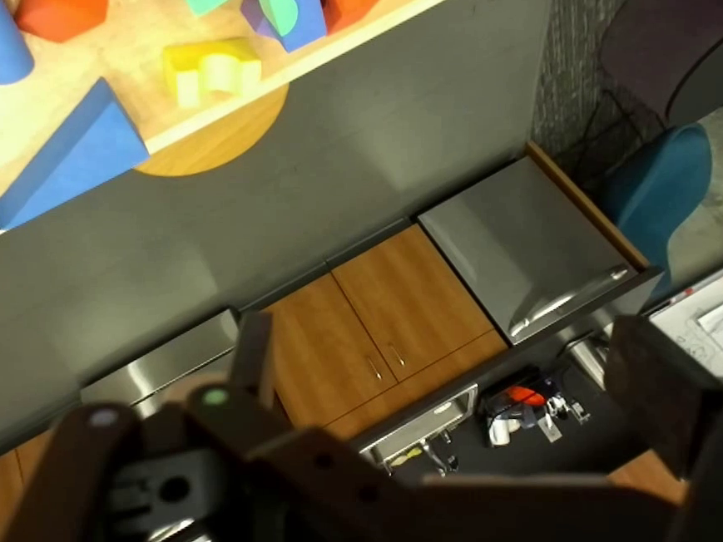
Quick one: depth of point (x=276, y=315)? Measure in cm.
257.7 centimetres
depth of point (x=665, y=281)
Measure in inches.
113.7 inches
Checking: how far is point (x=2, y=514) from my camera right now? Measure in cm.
248.3 centimetres
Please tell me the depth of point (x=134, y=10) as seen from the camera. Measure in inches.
18.2 inches
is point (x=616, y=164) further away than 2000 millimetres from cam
yep
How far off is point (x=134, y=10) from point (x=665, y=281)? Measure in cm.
290.0 centimetres
